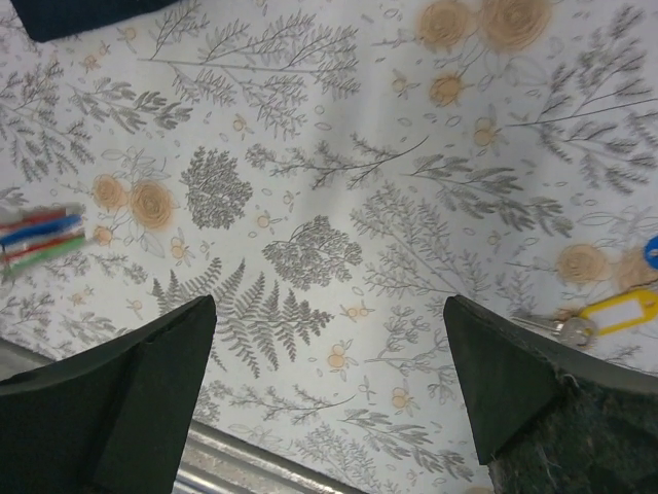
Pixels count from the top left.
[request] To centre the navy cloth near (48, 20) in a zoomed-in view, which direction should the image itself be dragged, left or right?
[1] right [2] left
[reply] 1
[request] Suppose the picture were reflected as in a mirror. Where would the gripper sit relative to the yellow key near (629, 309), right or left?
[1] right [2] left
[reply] 1
